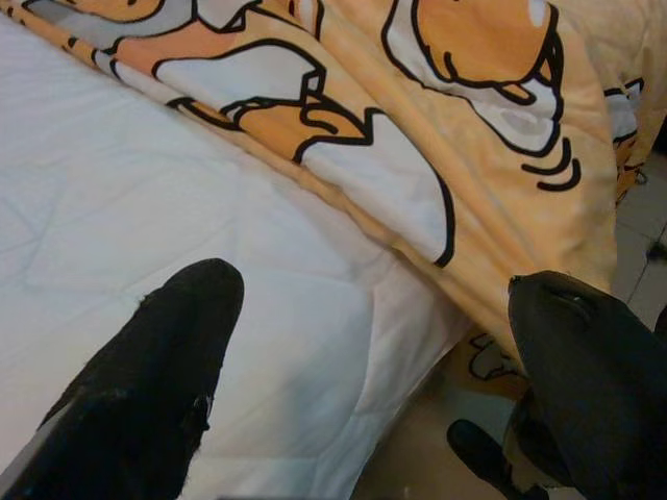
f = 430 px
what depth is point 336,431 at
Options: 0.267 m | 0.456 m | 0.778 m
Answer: 0.267 m
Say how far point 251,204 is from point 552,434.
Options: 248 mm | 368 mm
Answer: 248 mm
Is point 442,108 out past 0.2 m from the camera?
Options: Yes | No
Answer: Yes
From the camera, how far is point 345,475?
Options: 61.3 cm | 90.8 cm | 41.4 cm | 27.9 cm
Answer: 27.9 cm
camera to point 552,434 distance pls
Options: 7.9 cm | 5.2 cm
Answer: 7.9 cm
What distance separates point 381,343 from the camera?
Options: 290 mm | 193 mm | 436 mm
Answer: 290 mm
